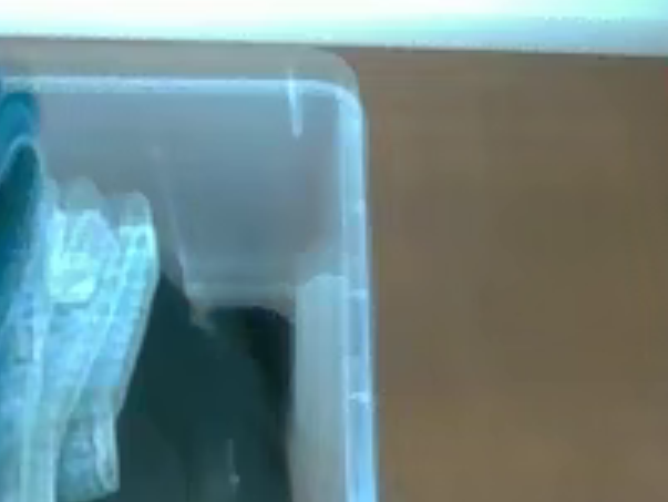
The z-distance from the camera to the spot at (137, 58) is 76.3 cm.
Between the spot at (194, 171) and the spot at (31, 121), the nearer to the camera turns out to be the spot at (31, 121).
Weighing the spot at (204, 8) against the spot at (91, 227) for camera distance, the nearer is the spot at (91, 227).
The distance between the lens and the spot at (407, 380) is 56.7 cm.
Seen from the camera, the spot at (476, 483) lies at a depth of 52.2 cm.
